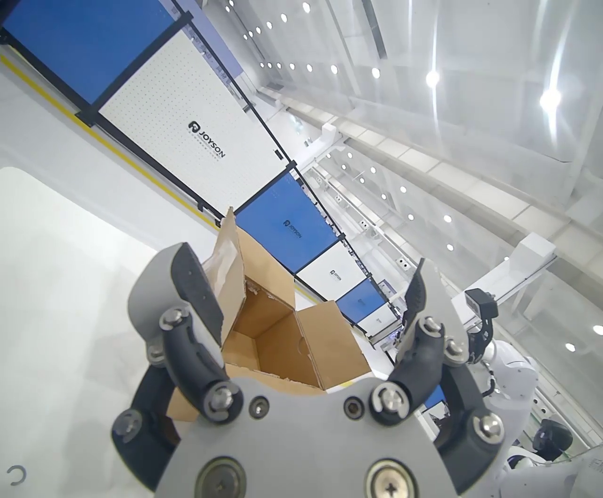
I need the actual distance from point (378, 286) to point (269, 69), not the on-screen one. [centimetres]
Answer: 856.7
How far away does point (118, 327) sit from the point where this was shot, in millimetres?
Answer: 369
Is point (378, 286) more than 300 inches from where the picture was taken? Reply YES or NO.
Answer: NO.
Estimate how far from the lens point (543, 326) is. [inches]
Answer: 208.1
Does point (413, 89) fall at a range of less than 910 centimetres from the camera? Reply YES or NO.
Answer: YES.
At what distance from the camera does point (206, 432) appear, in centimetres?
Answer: 5.5
